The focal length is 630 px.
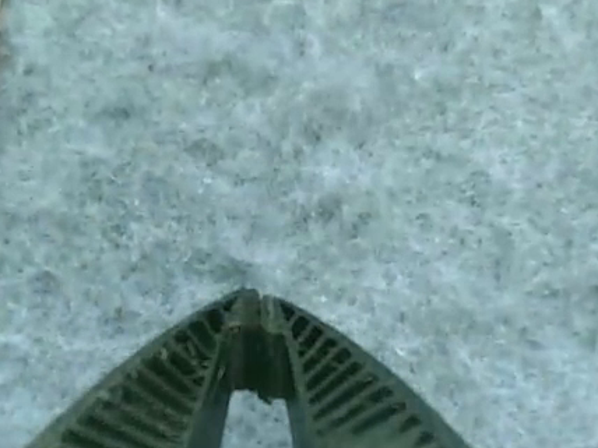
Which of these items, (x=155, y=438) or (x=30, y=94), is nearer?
(x=155, y=438)

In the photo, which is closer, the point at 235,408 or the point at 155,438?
the point at 155,438

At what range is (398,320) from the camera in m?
0.138

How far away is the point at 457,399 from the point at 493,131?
0.059m

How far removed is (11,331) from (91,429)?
0.194ft

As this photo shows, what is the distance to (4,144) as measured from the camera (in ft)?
0.472

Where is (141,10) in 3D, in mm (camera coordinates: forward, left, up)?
(147, 37, 51)

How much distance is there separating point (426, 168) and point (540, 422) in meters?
0.059

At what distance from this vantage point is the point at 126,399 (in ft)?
0.319

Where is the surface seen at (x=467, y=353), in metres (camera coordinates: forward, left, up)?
(0.137, -0.036, -0.028)

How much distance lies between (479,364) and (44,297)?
0.095 metres

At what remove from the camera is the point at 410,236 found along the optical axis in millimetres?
140

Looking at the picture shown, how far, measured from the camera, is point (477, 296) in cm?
13.8

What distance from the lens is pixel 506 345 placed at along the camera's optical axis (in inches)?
5.39

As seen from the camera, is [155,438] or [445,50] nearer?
[155,438]

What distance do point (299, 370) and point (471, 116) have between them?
0.074 m

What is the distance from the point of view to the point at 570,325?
0.449 feet

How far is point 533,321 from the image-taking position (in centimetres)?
13.7

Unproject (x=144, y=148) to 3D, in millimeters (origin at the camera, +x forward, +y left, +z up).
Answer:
(143, 35, 17)

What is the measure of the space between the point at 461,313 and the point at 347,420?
0.178ft

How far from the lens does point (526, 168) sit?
141mm
